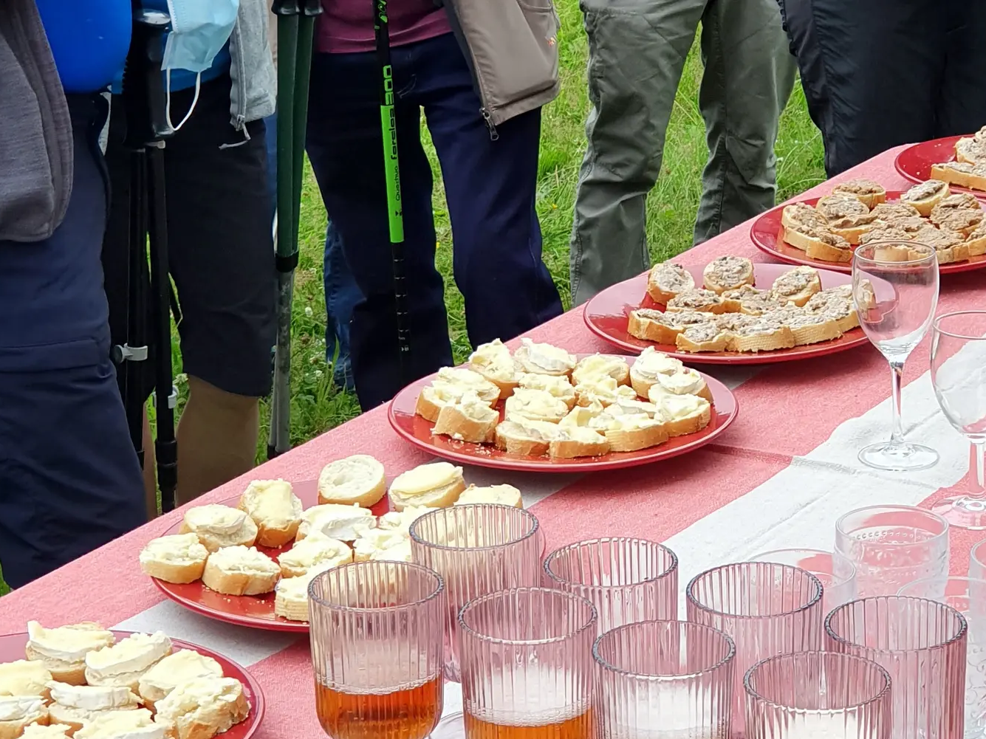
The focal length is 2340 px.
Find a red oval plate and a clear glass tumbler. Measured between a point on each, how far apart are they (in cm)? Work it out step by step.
Red oval plate: at (546, 464), depth: about 174.1 cm
Clear glass tumbler: at (473, 575), depth: about 141.1 cm
Difference across the image: about 6.3 cm
Depth difference = 174.1 - 141.1 = 33.0 cm
Total distance = sqrt(difference across the image^2 + depth difference^2) = sqrt(6.3^2 + 33.0^2) = 33.6 cm
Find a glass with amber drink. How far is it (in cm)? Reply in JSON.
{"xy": [527, 684], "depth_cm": 127.4}
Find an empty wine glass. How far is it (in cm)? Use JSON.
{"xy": [896, 329], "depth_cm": 177.2}
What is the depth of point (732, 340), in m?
1.96
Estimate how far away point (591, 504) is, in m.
1.73
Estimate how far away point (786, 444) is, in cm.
182.4
